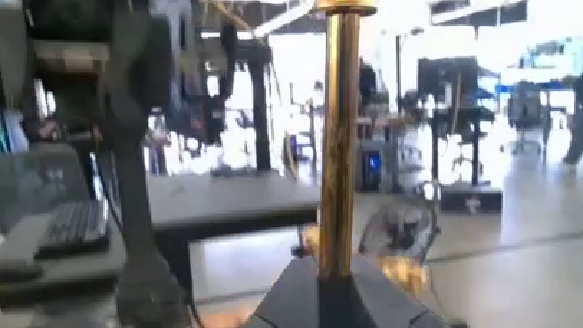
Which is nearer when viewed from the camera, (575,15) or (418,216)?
(418,216)

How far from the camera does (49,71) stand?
0.882ft

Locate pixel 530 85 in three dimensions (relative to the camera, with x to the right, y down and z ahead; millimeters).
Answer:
(2294, -745, 4547)

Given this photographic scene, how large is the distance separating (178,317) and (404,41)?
419.4 cm

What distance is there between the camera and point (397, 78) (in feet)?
14.68

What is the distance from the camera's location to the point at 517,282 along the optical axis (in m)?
2.91

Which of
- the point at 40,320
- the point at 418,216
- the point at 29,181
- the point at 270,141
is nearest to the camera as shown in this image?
the point at 40,320

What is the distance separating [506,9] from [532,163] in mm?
1509

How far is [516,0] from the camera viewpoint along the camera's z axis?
442.1 centimetres

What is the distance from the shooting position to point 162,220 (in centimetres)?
98.7

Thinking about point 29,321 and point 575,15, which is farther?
point 575,15

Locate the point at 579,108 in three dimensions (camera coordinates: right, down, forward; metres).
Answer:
(2.750, -0.522, 4.514)

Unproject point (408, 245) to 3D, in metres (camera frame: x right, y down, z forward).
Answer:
(0.774, 0.541, 3.068)

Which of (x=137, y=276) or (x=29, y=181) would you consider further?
(x=29, y=181)

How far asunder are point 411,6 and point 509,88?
1.24 meters

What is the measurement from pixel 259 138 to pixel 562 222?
343.5cm

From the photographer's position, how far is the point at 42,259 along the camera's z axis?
982mm

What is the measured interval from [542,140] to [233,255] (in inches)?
128.77

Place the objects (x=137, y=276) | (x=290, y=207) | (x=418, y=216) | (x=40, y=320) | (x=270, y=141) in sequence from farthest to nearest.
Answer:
(x=418, y=216), (x=270, y=141), (x=290, y=207), (x=40, y=320), (x=137, y=276)

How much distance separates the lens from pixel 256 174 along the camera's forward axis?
1.43 meters

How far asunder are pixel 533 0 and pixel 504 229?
7.117 ft

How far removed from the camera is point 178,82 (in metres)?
0.30

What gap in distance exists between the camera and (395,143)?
454.5cm
